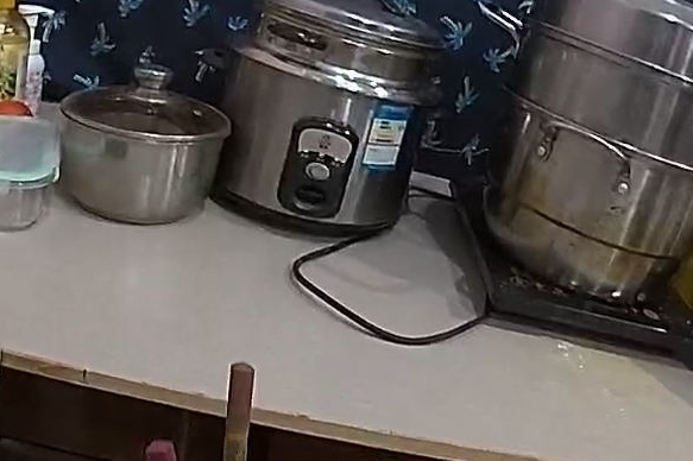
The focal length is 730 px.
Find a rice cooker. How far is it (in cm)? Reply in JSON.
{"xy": [332, 90], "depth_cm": 74.2}
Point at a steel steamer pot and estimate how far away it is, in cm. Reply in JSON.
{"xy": [635, 95], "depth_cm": 63.6}
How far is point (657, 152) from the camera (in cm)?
65.1
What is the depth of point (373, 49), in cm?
73.8
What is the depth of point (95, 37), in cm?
104.1
